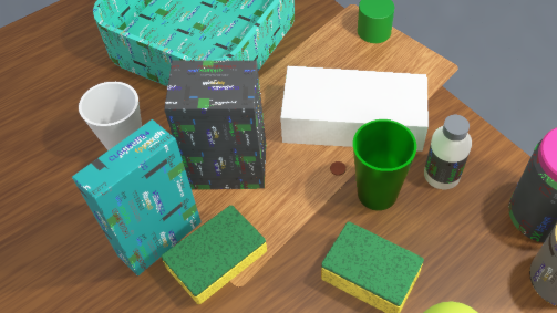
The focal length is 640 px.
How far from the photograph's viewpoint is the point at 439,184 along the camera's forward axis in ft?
2.633

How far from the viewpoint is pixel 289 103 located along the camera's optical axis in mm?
831

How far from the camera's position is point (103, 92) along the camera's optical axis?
84.1cm

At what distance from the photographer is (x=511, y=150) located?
839 mm

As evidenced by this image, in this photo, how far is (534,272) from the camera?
2.342 feet

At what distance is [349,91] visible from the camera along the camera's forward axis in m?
0.838

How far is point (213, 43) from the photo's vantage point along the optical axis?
38.18 inches

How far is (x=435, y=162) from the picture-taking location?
773 millimetres

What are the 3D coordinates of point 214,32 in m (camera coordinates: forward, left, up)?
(0.983, 0.095, 0.187)

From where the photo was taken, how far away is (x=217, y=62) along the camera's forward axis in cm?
73.0
